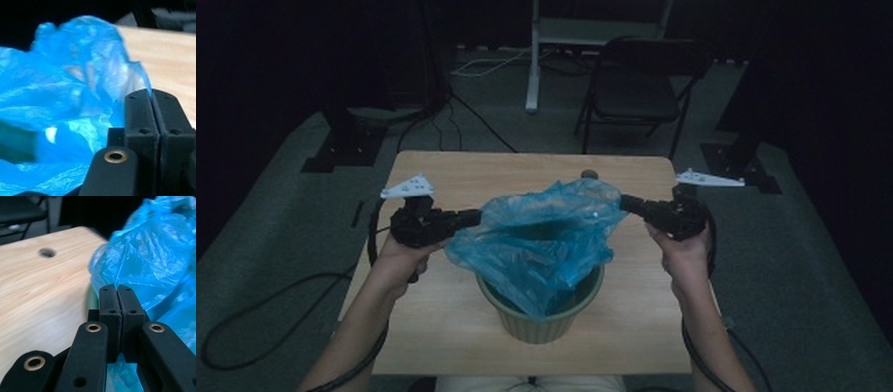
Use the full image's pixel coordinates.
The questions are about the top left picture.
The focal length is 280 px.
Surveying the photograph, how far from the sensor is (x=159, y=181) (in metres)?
0.081

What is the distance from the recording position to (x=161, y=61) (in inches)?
22.33

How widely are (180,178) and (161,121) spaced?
0.019 meters

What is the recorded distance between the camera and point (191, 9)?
1663 mm

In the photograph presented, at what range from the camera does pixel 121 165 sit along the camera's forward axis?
6.9 cm

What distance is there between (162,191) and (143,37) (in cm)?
61.9

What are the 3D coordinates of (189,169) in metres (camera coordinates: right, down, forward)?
(0.025, 0.020, 0.073)

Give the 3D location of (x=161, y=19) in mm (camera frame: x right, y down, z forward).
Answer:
(412, -507, 1754)

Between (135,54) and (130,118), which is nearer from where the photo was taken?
(130,118)

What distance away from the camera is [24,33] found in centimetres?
127.7

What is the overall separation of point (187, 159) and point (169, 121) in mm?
13

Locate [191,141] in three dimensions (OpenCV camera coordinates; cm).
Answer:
(2.7, 1.3, 7.8)

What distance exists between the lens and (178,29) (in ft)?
5.681

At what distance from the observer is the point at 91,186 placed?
2.45 inches

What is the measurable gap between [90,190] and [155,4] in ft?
6.058

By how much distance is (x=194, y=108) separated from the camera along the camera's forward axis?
0.438m

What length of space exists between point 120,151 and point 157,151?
0.013 m

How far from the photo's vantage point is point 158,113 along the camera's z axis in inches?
3.70
